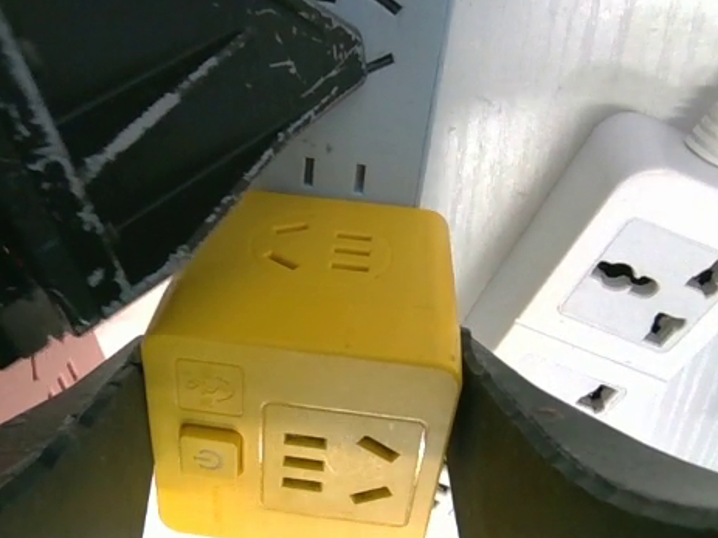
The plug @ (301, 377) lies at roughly 119 millimeters from the camera.
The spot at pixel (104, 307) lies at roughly 97 millimeters from the camera.
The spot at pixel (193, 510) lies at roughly 135 millimeters from the camera.
